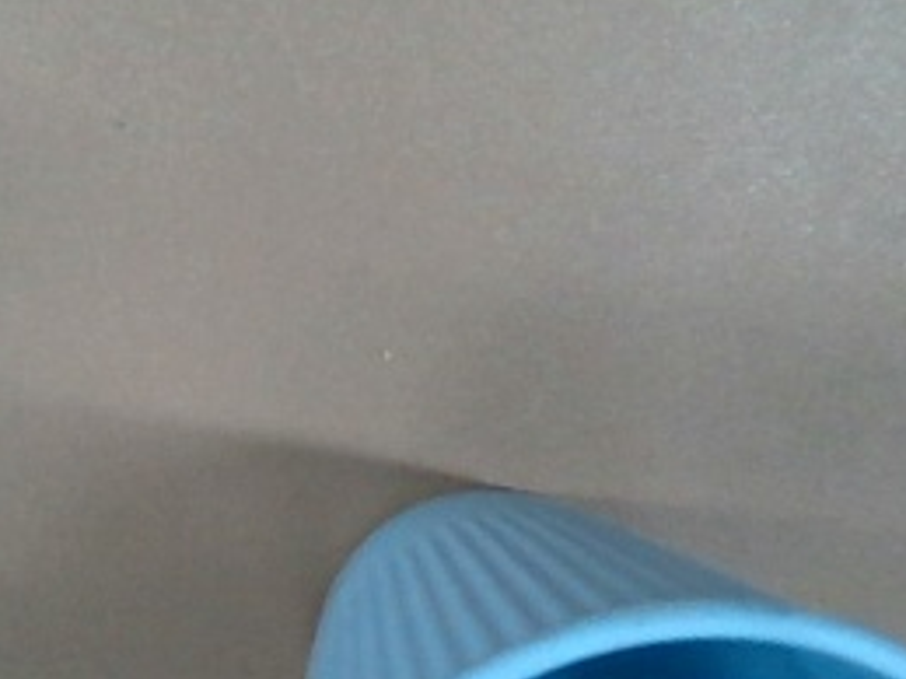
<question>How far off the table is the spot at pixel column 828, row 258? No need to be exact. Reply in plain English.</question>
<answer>Its height is 0 centimeters.</answer>
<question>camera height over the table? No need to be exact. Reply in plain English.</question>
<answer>It's 21 centimeters up.</answer>
